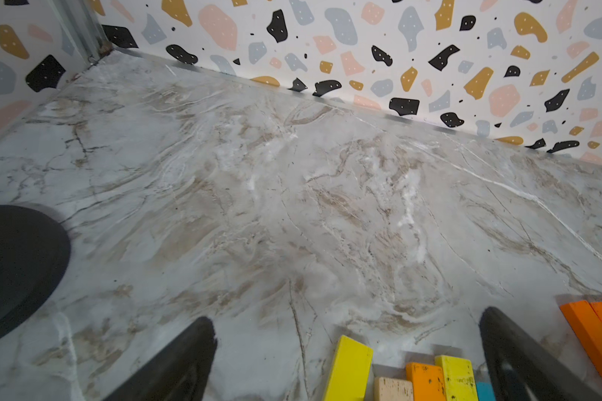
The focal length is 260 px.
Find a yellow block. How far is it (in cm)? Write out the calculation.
Pixel: (346, 383)
Edges: (332, 367), (368, 377)
Size in the image = √((368 - 332)² + (377 - 367)²) = 37 px
Physical size ≈ 3.0 cm
Depth = focal length · physical size / size in the image = 260 · 3.0 / 37 = 21.1 cm
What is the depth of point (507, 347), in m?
0.078
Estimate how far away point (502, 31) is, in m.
0.384
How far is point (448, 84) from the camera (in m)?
0.448
